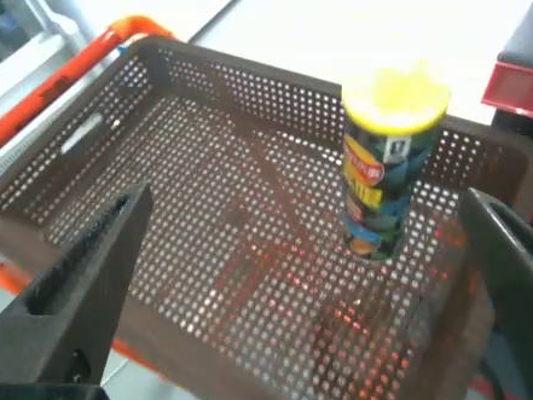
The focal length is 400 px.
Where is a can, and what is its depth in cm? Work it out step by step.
Pixel: (383, 168)
Edge pixels: (342, 161), (426, 161)
Size in pixels = 426 - 342 = 84 px
Real size ≈ 6.2 cm
Depth = focal length * real size / size in pixels = 400 * 6.2 / 84 = 29.5 cm
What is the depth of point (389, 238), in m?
0.383
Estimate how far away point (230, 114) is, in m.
0.536
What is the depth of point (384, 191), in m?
0.315
